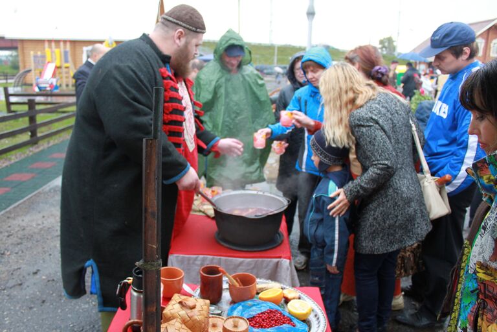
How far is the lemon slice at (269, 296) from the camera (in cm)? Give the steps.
Edges: (258, 296), (283, 296)
Real size: about 11.0 cm
Size in pixels = 283 - 258 = 25 px
Focal length: about 400 px
Distance = focal length * real size / size in pixels = 400 * 11.0 / 25 = 176.0 cm
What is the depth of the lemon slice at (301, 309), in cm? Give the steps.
Edges: (287, 309), (312, 309)
Real size: about 10.6 cm
Size in pixels = 312 - 287 = 25 px
Distance = focal length * real size / size in pixels = 400 * 10.6 / 25 = 169.6 cm
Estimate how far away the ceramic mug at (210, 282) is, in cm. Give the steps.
Edges: (211, 264), (211, 304)
Real size: about 17.3 cm
Size in pixels = 304 - 264 = 40 px
Distance = focal length * real size / size in pixels = 400 * 17.3 / 40 = 173.0 cm
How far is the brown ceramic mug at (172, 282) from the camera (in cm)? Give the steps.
Edges: (169, 266), (169, 299)
Real size: about 14.5 cm
Size in pixels = 299 - 266 = 33 px
Distance = focal length * real size / size in pixels = 400 * 14.5 / 33 = 175.8 cm
